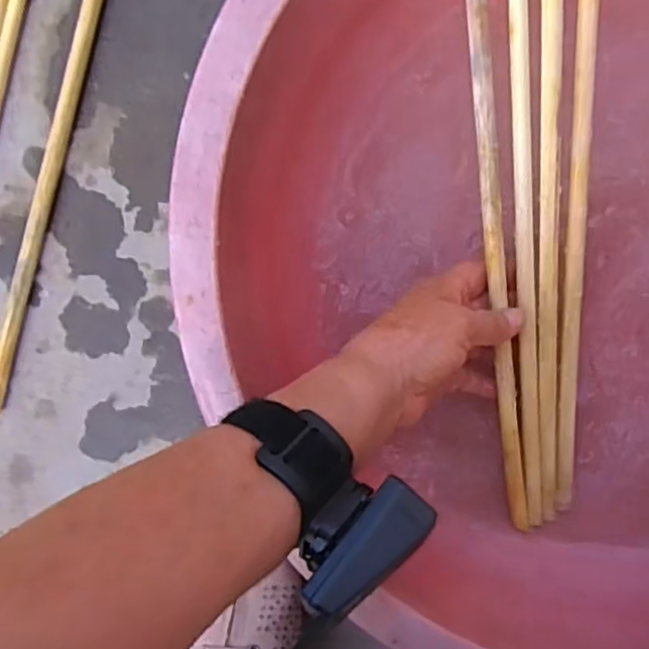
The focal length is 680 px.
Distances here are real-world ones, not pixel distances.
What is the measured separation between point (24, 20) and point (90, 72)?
55mm

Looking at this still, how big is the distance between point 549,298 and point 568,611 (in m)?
0.195

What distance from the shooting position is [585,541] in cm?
43.2

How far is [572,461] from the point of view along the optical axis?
43.5 centimetres

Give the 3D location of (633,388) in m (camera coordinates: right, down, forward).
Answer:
(0.209, 0.044, 0.428)

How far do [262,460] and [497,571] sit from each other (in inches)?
8.33

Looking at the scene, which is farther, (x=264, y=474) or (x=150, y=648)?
(x=264, y=474)

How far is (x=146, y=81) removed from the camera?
0.511 m

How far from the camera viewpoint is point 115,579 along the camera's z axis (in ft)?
0.762

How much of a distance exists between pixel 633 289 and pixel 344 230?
0.640 ft

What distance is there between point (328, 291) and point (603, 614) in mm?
272

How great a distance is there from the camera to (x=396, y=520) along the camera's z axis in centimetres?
30.7

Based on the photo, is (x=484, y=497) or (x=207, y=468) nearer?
(x=207, y=468)

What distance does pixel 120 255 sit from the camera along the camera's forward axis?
1.708ft

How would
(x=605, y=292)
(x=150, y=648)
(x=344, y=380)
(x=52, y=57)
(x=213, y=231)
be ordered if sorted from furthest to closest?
(x=52, y=57), (x=605, y=292), (x=213, y=231), (x=344, y=380), (x=150, y=648)

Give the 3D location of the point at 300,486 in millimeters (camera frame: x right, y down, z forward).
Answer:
(-9, 71, 292)

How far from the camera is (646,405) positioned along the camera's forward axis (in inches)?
16.81

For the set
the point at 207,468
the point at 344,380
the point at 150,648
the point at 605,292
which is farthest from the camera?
the point at 605,292

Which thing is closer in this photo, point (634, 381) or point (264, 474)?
point (264, 474)

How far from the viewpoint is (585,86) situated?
0.359 meters

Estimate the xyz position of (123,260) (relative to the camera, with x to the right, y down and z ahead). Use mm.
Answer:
(-142, -44, 521)

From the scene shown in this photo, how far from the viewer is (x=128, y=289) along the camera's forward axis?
0.524 meters

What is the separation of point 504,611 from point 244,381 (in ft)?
0.688
